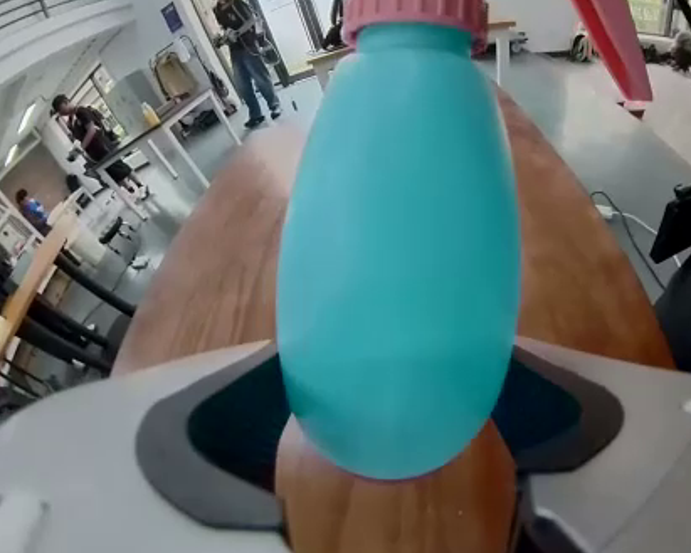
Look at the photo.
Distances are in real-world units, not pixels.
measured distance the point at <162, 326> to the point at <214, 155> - 3.13 m
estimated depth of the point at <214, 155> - 2.71 m
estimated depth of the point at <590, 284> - 0.16 m
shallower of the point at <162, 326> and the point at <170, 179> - the point at <162, 326>
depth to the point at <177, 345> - 0.27 m
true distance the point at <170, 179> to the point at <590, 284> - 3.87 m
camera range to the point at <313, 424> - 0.11 m
